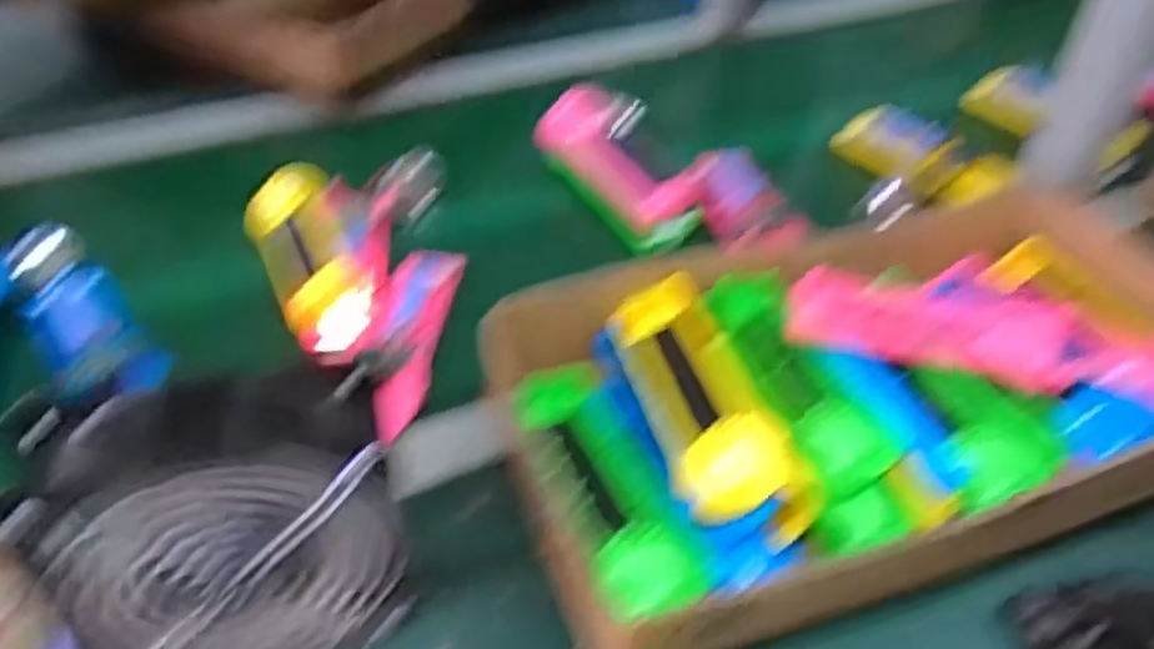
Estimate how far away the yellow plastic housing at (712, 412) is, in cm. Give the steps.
Edges: (630, 296), (787, 546)
Actual span ≈ 16.6 cm
Span in the image = √((787 - 630)² + (546 - 296)²) = 295 px
Focal length ≈ 880 px
Depth = focal length · actual span / span in the image = 880 · 16.6 / 295 = 49.5 cm
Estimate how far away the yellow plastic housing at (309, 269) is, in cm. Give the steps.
Edges: (277, 168), (353, 343)
Actual span ≈ 13.6 cm
Span in the image = √((353 - 277)² + (343 - 168)²) = 191 px
Depth = focal length · actual span / span in the image = 880 · 13.6 / 191 = 62.7 cm
